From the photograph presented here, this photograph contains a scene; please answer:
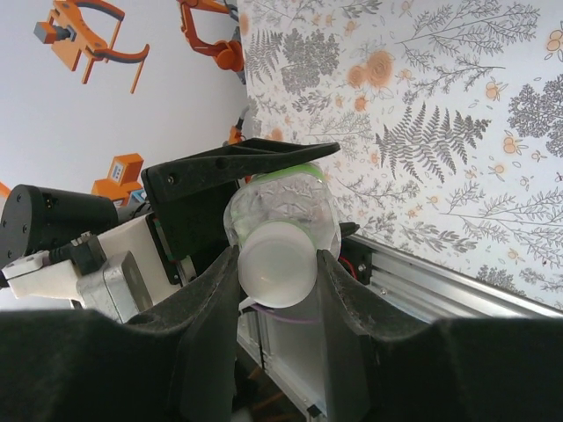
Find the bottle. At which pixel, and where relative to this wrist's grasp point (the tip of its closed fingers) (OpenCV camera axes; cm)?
(283, 200), offset (0.2, -2.4, 3.6)

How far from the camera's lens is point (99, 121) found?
666 mm

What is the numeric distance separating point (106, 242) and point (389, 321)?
0.558 ft

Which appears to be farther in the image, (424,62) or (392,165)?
(392,165)

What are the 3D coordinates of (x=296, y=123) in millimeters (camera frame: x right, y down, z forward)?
(25, -159, 639)

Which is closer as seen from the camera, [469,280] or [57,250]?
[57,250]

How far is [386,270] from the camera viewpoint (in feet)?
1.79

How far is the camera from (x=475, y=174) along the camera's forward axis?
391mm

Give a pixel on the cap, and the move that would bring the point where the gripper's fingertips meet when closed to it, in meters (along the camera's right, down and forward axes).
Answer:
[277,264], offset (-0.001, 0.003, -0.007)

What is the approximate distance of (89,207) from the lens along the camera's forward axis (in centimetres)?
25.2

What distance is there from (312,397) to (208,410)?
90.2 cm

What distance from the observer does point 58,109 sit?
623 mm

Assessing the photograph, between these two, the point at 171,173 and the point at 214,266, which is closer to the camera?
the point at 214,266

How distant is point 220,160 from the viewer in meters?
0.22

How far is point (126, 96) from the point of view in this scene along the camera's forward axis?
0.68 metres

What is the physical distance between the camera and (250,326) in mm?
1108

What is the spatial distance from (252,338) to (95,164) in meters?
0.72

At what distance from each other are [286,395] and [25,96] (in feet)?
3.14

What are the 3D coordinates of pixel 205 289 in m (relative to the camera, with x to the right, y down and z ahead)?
(-0.021, 0.022, 0.095)
